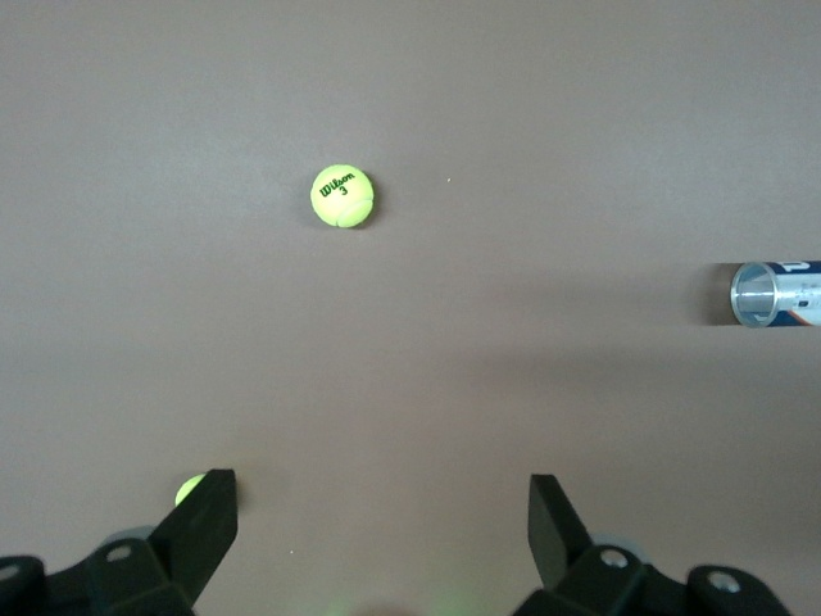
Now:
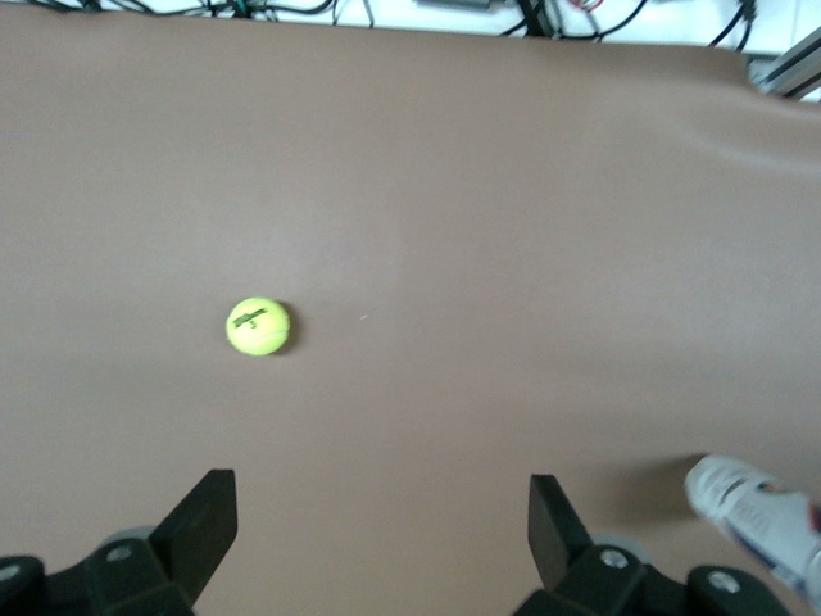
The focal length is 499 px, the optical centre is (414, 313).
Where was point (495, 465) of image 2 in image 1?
[592, 319]
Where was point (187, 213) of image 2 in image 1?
[245, 79]
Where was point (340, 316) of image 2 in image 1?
[425, 180]
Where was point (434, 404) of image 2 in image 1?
[528, 264]
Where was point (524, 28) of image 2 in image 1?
out of view
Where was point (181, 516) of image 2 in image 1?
on the gripper
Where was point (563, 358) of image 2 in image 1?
[657, 206]
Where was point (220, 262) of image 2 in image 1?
[288, 132]
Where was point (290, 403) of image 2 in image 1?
[379, 277]
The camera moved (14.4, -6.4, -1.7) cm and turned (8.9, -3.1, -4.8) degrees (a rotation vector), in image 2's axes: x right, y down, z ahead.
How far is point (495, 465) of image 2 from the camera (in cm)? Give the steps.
Same point in image 1: (592, 319)
Lens distortion: small
Without the rotation = (592, 319) rotated by (-8.9, 3.1, 4.8) degrees = (622, 415)
Parallax in x = 622 - 495 = 127 px
Pixels from centre = 622 - 414 = 208 px
Depth = (focal length * move right - pixels from centre * move ahead) / parallax = (499 * 14.4 - 208 * (-1.7)) / 127 = (7185.6 - (-353.6)) / 127 = 7539.2 / 127 = 59.4 cm
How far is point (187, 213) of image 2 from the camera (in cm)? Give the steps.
Same point in image 1: (245, 79)
Lens distortion: small
Without the rotation = (245, 79) rotated by (-8.9, 3.1, 4.8) degrees = (299, 159)
Parallax in x = 299 - 187 = 112 px
Pixels from centre = 299 - 414 = -115 px
Depth = (focal length * move right - pixels from centre * move ahead) / parallax = (499 * 14.4 - (-115) * (-1.7)) / 112 = (7185.6 - 195.5) / 112 = 6990.1 / 112 = 62.4 cm
